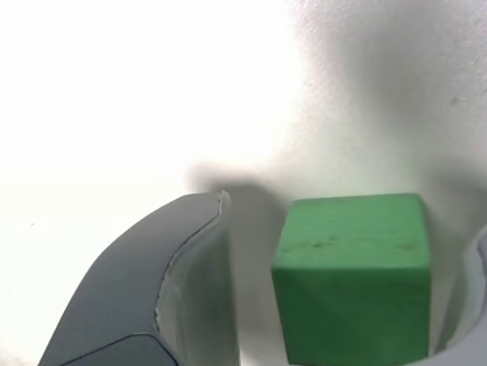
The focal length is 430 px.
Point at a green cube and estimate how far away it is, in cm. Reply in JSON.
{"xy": [349, 270], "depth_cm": 11.3}
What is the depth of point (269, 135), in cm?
13.8
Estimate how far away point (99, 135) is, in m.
0.156
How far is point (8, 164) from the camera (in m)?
0.175
